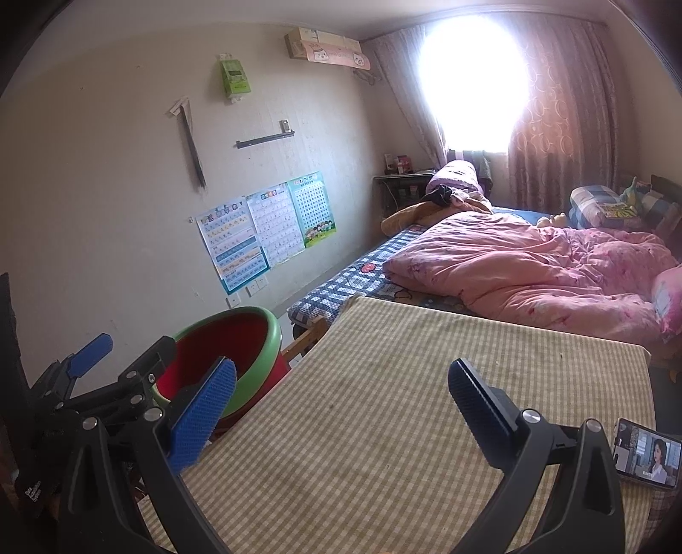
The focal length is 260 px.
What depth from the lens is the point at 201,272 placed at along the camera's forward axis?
4.865ft

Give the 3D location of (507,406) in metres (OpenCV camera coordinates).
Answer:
(0.055, 0.040, 0.068)

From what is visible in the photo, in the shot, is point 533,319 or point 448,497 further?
point 533,319

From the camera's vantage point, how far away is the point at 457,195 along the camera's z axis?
1.507m

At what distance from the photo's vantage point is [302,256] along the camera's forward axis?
210.2 centimetres

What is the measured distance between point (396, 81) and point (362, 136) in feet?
2.597

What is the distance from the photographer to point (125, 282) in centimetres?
110.9

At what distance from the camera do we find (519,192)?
2.005 m

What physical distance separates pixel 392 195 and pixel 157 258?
238.0 centimetres

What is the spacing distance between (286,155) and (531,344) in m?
1.973

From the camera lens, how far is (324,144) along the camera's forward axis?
204.7 cm

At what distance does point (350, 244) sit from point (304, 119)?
4.112 ft

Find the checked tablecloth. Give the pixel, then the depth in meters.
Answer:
(405, 408), 0.269 meters

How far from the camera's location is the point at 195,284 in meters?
1.456

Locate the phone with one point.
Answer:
(645, 458)

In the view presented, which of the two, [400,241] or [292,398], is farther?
[400,241]

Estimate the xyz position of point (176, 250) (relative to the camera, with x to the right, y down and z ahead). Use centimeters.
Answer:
(-98.0, -21.8, 132.9)

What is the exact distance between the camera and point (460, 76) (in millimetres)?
1747

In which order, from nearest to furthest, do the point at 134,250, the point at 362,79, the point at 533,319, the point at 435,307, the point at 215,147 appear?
the point at 533,319, the point at 435,307, the point at 134,250, the point at 215,147, the point at 362,79
